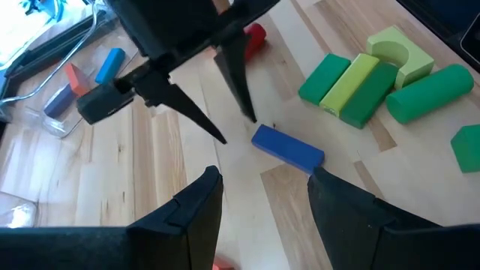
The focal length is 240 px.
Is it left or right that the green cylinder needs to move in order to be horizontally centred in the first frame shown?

left

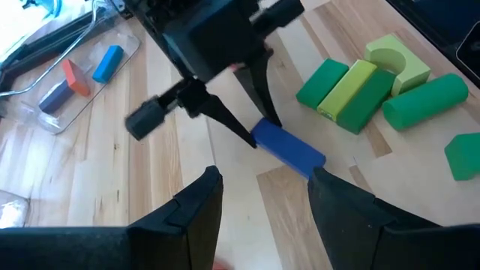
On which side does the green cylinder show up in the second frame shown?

right

